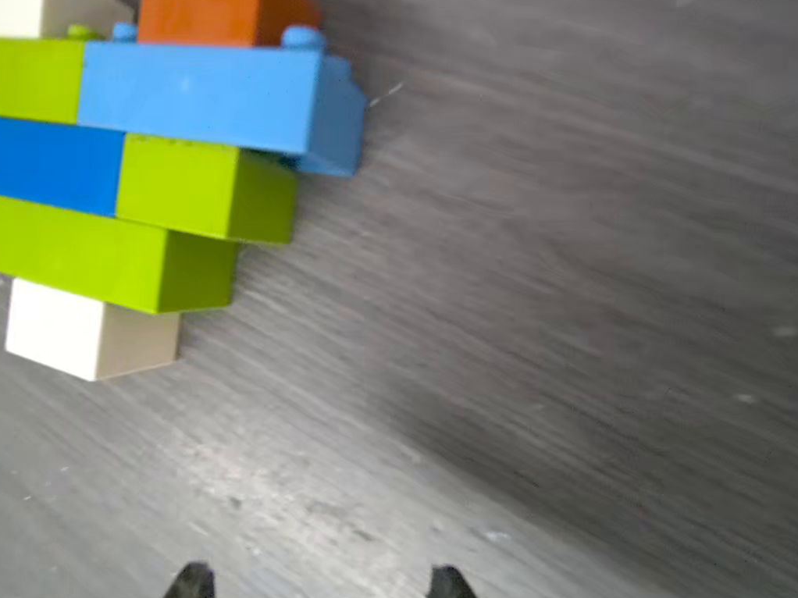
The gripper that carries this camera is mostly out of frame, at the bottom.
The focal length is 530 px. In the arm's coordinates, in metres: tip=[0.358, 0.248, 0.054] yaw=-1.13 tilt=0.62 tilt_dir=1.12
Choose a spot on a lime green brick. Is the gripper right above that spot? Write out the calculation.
Lime green brick: pixel (153, 270)
Where the gripper would land: (432, 511)
Gap right in the picture ≈ -0.058 m
Gap up in the picture ≈ 0.055 m
Picture right, in the arm's axes = (cos(yaw), sin(yaw)) = (cos(-1.13), sin(-1.13)) = (0.427, -0.904)
Picture up, in the arm's axes = (-sin(yaw), cos(yaw)) = (0.904, 0.427)
Move = gap right × picture right + gap up × picture up = -0.058 × (0.427, -0.904) + 0.055 × (0.904, 0.427) = (0.025, 0.076) m
Goal = tip + move = (0.358, 0.248) + (0.025, 0.076) = (0.383, 0.324) m
Length of the move = √(0.025² + 0.076²) = 0.080 m
Lined up (within 0.02 m)? 0.080 ≥ 0.02, so no
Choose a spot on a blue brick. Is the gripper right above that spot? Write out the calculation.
Blue brick: pixel (44, 162)
Where the gripper would land: (432, 511)
Gap right in the picture ≈ -0.089 m
Gap up in the picture ≈ 0.081 m
Picture right, in the arm's axes = (cos(yaw), sin(yaw)) = (cos(-1.13), sin(-1.13)) = (0.427, -0.904)
Picture up, in the arm's axes = (-sin(yaw), cos(yaw)) = (0.904, 0.427)
Move = gap right × picture right + gap up × picture up = -0.089 × (0.427, -0.904) + 0.081 × (0.904, 0.427) = (0.035, 0.115) m
Goal = tip + move = (0.358, 0.248) + (0.035, 0.115) = (0.393, 0.363) m
Length of the move = √(0.035² + 0.115²) = 0.120 m
Lined up (within 0.02 m)? 0.120 ≥ 0.02, so no
